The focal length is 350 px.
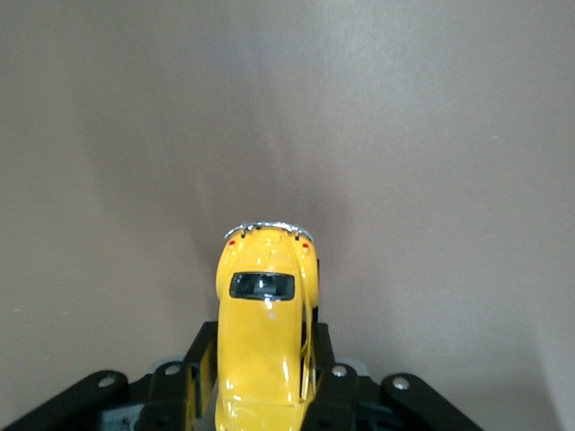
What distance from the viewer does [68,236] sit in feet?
0.709

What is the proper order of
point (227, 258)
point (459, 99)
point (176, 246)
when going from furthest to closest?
point (176, 246)
point (459, 99)
point (227, 258)

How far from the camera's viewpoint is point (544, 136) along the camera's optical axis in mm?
172

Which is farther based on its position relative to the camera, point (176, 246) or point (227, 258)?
point (176, 246)

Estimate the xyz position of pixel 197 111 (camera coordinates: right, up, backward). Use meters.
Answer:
(-0.052, 0.060, -0.196)

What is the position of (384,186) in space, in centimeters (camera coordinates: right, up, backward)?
(5.1, 1.6, -18.6)

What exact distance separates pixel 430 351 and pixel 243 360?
0.357 feet

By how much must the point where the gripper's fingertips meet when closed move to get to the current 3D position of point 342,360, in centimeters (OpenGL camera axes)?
(4.0, -2.0, -2.8)

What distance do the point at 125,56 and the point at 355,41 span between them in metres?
0.131

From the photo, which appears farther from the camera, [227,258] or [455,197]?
[455,197]

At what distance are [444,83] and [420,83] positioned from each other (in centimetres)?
1.2

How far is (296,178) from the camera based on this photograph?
0.192 metres

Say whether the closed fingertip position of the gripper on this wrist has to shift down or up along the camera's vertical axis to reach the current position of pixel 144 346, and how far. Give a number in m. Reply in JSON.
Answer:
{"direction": "down", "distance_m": 0.021}

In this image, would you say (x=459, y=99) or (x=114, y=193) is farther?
(x=114, y=193)

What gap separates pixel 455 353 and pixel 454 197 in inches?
3.37

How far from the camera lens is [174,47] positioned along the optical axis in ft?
0.638

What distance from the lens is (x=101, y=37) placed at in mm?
200

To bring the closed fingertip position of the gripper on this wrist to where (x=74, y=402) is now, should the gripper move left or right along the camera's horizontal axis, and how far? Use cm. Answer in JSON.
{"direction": "left", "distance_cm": 5.1}

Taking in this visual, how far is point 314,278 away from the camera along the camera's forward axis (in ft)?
0.515

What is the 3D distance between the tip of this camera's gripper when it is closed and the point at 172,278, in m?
0.078

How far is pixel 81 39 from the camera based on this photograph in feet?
0.664

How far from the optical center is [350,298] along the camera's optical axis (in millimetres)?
194

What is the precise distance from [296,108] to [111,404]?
154 mm

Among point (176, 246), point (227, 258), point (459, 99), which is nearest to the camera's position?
point (227, 258)

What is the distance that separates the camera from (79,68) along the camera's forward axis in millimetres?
204

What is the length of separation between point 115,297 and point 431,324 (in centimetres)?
18.8

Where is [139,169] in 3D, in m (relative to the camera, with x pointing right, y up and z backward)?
(-0.089, 0.028, -0.205)
